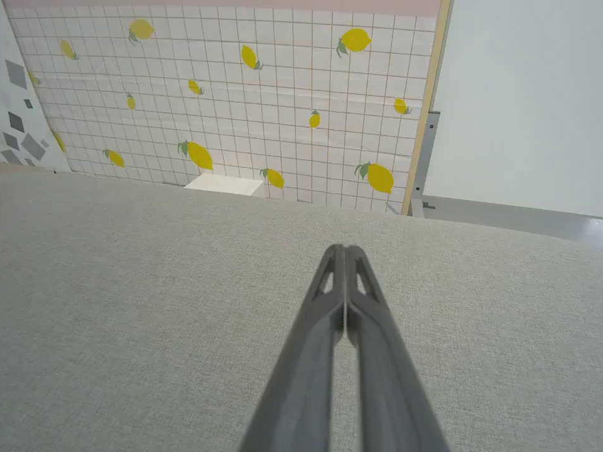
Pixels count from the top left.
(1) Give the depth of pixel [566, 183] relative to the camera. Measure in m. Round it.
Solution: 0.92 meters
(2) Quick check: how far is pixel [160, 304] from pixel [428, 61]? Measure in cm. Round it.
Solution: 76 centimeters
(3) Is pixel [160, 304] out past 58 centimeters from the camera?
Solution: no
